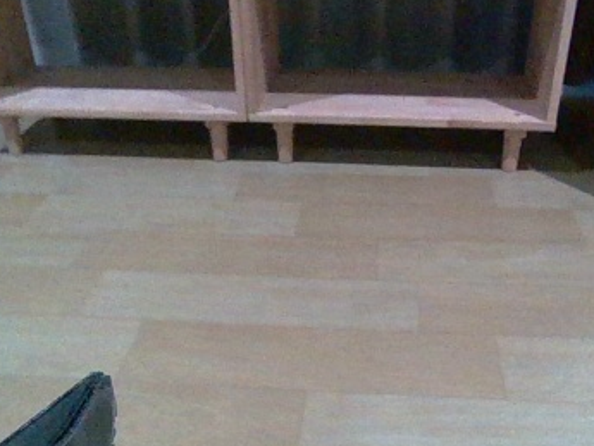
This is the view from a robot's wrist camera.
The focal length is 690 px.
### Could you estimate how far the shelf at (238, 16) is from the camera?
approximately 129.0 centimetres

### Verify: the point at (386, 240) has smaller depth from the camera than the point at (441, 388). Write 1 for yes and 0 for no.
0

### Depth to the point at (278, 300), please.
approximately 99.4 centimetres

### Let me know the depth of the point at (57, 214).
approximately 122.6 centimetres

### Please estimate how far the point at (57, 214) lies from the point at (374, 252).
approximately 56.3 centimetres

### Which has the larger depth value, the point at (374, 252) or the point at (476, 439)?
the point at (374, 252)

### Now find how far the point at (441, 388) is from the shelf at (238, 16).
approximately 79.8 centimetres

